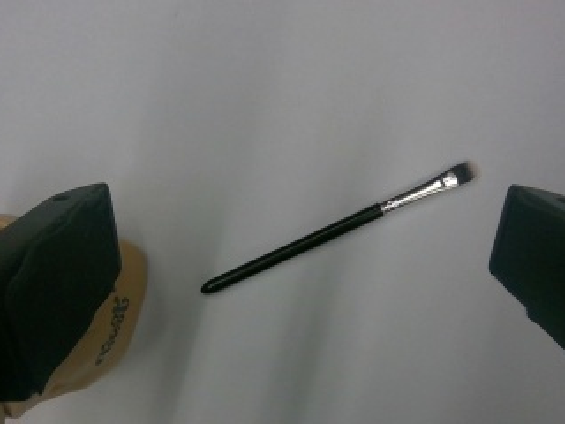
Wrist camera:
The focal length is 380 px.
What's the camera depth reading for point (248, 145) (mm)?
211 mm
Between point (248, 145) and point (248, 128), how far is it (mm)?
10 mm
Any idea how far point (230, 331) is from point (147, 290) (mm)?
51 mm
